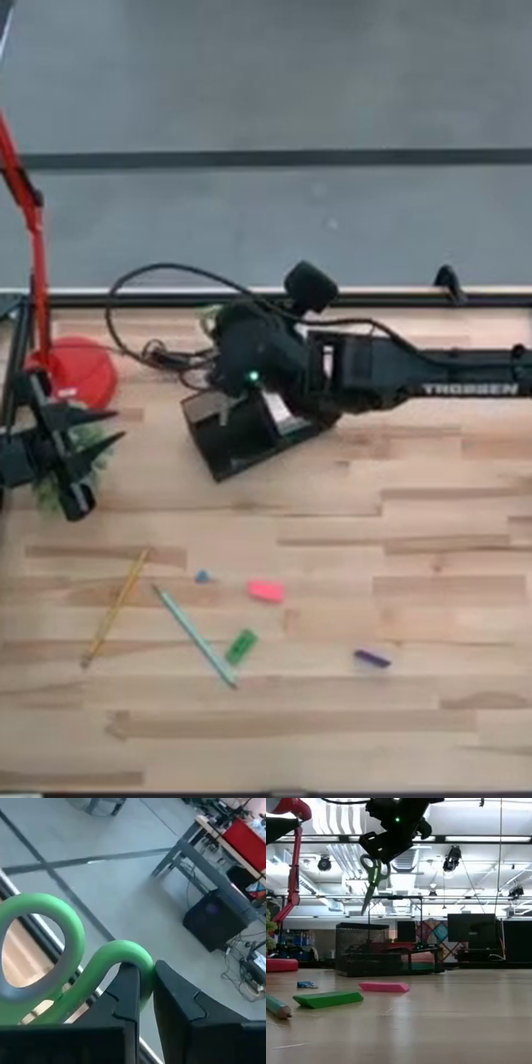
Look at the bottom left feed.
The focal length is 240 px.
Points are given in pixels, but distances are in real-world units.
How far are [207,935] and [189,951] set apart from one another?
332mm

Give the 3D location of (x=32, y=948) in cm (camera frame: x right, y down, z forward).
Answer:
(-16.6, 2.8, 39.3)

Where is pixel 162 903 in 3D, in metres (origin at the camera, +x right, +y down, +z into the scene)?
(0.332, -0.302, 2.696)

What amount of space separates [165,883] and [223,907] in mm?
908

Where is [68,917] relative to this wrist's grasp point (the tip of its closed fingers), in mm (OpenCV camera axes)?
(-35, -24, -9)

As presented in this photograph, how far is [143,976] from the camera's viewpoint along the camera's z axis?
0.10m

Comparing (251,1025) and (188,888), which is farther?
(188,888)

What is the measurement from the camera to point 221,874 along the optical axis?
104.86 inches

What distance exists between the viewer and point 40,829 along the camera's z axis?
88.20 inches

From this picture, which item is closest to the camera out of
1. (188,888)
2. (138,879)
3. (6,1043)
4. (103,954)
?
(6,1043)

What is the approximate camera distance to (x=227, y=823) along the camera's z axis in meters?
2.61

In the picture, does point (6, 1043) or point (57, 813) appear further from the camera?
point (57, 813)

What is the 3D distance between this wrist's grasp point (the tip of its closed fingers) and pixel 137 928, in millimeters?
2035

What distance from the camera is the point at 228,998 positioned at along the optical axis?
2284 millimetres

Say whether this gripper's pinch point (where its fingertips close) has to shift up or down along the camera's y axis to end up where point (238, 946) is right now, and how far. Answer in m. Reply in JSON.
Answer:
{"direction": "down", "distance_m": 0.183}

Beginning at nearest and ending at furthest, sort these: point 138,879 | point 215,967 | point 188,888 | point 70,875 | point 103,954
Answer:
1. point 103,954
2. point 70,875
3. point 215,967
4. point 138,879
5. point 188,888

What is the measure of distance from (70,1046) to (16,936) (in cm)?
39.8

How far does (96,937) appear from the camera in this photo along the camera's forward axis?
5.922 feet

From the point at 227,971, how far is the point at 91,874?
1725 millimetres

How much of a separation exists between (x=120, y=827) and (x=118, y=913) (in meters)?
1.82

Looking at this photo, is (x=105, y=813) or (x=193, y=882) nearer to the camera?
(x=193, y=882)

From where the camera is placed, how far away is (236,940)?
316.3 centimetres

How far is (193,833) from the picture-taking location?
269.1 centimetres

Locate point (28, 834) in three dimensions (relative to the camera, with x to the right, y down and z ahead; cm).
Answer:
(-92.4, -85.2, 209.0)

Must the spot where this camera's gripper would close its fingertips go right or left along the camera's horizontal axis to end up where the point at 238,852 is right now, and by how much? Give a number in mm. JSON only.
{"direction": "right", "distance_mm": 1041}

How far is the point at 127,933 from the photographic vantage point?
201.4 cm

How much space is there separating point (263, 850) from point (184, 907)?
1.02 meters
